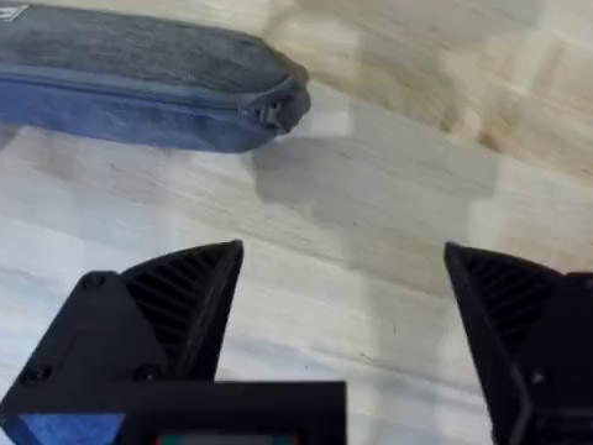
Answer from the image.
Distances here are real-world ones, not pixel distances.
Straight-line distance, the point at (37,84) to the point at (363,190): 9.1 inches.
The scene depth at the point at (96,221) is 15.1 inches.
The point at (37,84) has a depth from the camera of 11.0 inches.
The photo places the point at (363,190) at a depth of 14.4 inches.
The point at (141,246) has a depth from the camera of 15.4 inches.
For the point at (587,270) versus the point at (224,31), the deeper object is the point at (587,270).
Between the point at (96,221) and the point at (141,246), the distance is 1.5 inches.
